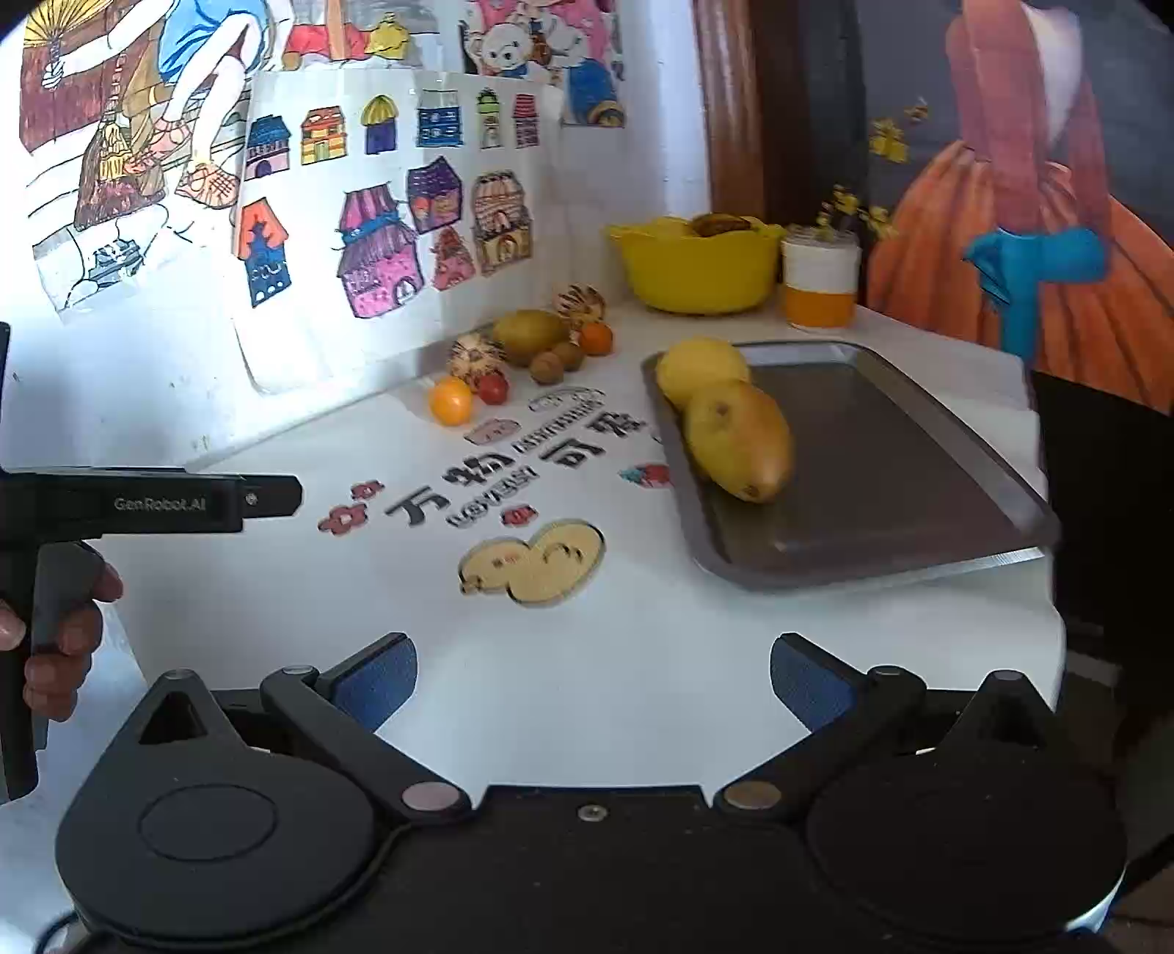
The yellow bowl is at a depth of 53.4 centimeters.
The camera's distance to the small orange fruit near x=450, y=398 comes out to 37.9 centimeters.
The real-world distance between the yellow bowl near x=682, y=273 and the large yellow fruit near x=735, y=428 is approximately 34.2 centimeters.
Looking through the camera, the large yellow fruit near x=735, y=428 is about 26.2 centimeters away.
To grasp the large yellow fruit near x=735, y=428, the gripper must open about 5.1 centimeters.
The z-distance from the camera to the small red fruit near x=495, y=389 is 41.4 centimeters.
